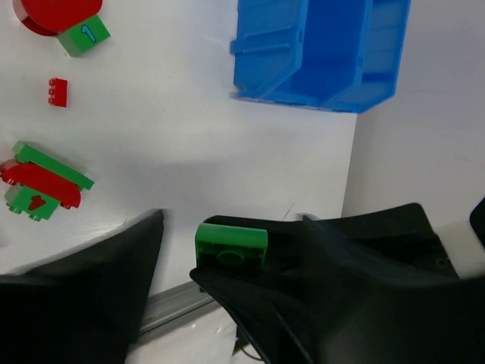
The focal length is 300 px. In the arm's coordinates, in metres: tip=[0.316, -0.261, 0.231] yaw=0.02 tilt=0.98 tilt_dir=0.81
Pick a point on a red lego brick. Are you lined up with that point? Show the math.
Red lego brick: pixel (57, 91)
Where the gripper would land if lowered straight down: (80, 163)
Error right in the image ≈ -0.016 m
Error up in the image ≈ 0.068 m
Image right, in the arm's axes = (cos(yaw), sin(yaw)) = (cos(0.02), sin(0.02)) = (1.000, 0.020)
Image up, in the arm's axes = (-sin(yaw), cos(yaw)) = (-0.020, 1.000)
Move = error right * image right + error up * image up = -0.016 * (1.000, 0.020) + 0.068 * (-0.020, 1.000) = (-0.017, 0.068) m
New position = tip + move = (0.316, -0.261) + (-0.017, 0.068) = (0.299, -0.193) m
Distance to move = sqrt((-0.017)^2 + 0.068^2) = 0.070 m
Lined up (within 0.02 m)? 0.070 >= 0.02, so no
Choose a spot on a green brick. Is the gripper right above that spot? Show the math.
Green brick: pixel (83, 37)
Where the gripper would land if lowered straight down: (80, 163)
Error right in the image ≈ 0.004 m
Error up in the image ≈ 0.111 m
Image right, in the arm's axes = (cos(yaw), sin(yaw)) = (cos(0.02), sin(0.02)) = (1.000, 0.020)
Image up, in the arm's axes = (-sin(yaw), cos(yaw)) = (-0.020, 1.000)
Move = error right * image right + error up * image up = 0.004 * (1.000, 0.020) + 0.111 * (-0.020, 1.000) = (0.002, 0.111) m
New position = tip + move = (0.316, -0.261) + (0.002, 0.111) = (0.318, -0.150) m
Distance to move = sqrt(0.002^2 + 0.111^2) = 0.111 m
Lined up (within 0.02 m)? 0.111 >= 0.02, so no
